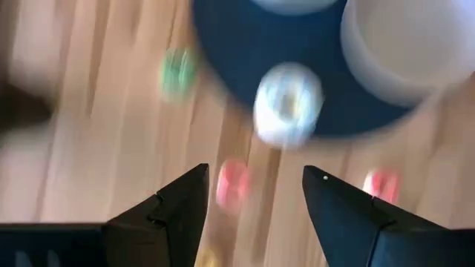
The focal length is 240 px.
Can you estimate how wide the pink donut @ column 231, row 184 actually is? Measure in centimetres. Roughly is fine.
My estimate is 4 cm.

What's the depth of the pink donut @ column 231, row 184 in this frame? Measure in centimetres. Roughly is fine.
The depth is 34 cm.

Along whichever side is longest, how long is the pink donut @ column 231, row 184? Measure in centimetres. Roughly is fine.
Probably 8 cm.

